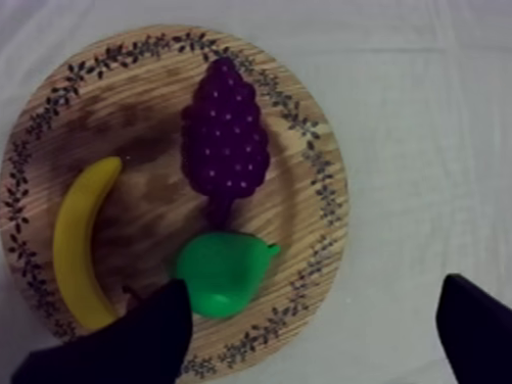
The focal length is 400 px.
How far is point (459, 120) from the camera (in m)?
0.432
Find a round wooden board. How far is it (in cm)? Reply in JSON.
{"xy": [45, 133], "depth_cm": 29.2}
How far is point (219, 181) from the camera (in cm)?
31.3
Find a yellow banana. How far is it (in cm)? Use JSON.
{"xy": [78, 240], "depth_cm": 27.9}
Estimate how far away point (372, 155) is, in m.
0.397
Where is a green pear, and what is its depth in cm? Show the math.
Location: (222, 272)
Edges: (180, 250), (257, 291)
Span in pixels = sqrt((257 - 180)**2 + (291 - 250)**2) = 87 px
Physical span ~ 7.2 cm
Distance from the camera = focal length * physical span / span in pixels = 400 * 7.2 / 87 = 33.1 cm
